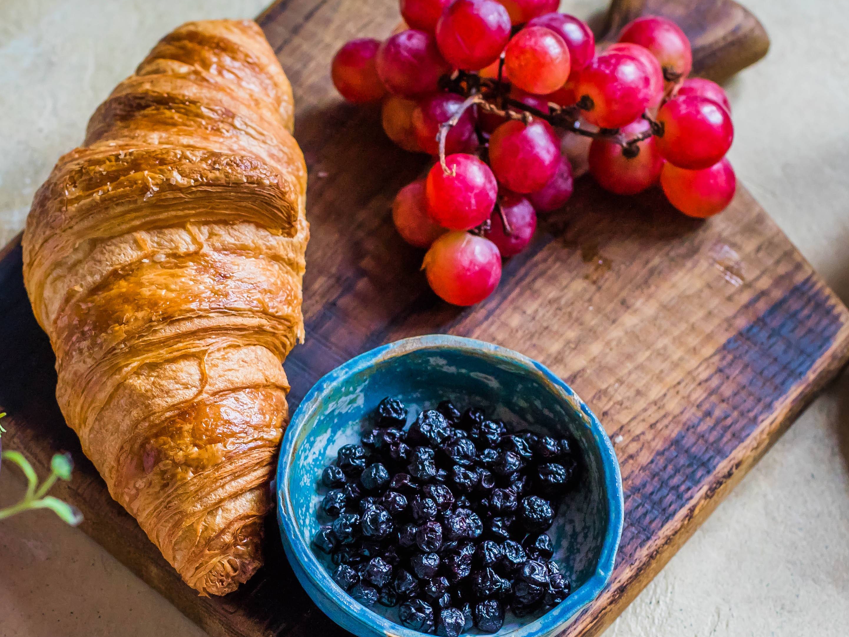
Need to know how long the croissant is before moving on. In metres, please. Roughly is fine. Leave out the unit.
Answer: 0.15
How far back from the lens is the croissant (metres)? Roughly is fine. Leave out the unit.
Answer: 0.50
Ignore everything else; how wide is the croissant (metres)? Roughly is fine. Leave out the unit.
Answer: 0.07
